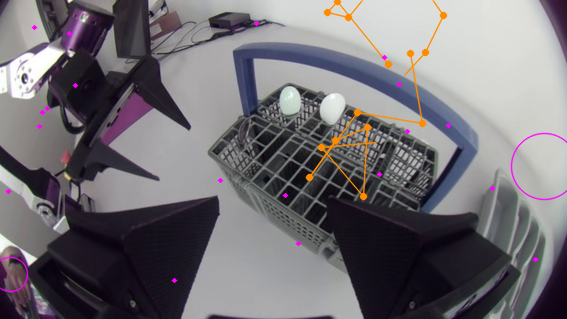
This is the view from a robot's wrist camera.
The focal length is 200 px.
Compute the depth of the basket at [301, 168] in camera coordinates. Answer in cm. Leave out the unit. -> 17.9
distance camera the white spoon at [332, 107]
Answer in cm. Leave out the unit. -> 18.2
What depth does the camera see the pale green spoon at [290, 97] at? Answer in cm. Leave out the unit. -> 21.1
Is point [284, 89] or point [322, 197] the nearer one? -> point [322, 197]
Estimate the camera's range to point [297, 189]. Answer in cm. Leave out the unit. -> 17.1
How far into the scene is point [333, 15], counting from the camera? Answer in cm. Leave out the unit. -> 56.5
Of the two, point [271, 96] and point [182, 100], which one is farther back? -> point [182, 100]
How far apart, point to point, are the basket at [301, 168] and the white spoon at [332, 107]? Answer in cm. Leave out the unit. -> 6.5
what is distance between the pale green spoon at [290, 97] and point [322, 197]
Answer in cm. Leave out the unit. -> 10.8
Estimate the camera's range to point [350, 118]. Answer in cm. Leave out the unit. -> 22.4
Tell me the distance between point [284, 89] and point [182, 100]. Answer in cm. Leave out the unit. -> 39.2
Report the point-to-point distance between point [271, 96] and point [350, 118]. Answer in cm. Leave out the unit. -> 10.1
